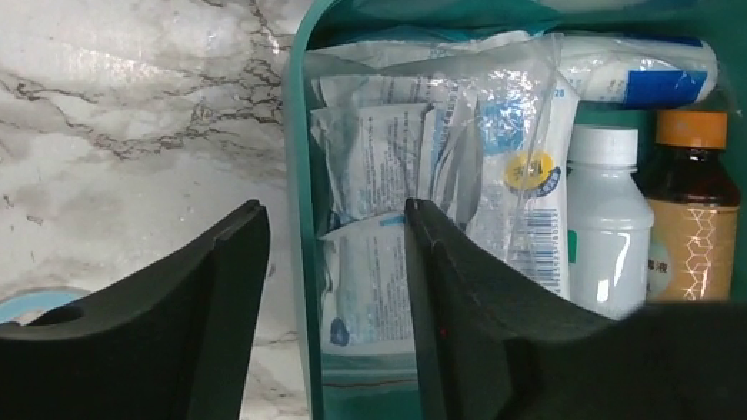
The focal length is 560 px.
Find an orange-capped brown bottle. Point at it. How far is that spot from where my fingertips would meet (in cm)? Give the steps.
Where the fingertips would meet: at (335, 211), depth ≈ 14.9 cm
Orange-capped brown bottle: at (692, 195), depth ≈ 24.4 cm
Ahead = object depth − fingertip depth = 24.4 − 14.9 = 9.5 cm
Right of the fingertips ≈ 15.2 cm
Down from the fingertips ≈ 0.5 cm
Straight-line distance = √(ahead² + right² + down²) = √(9.5² + 15.2² + 0.5²) = 17.9 cm
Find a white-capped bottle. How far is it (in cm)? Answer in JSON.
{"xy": [609, 213], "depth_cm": 23.5}
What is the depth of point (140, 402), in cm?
6.5
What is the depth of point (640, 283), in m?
0.24
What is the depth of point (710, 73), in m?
0.25
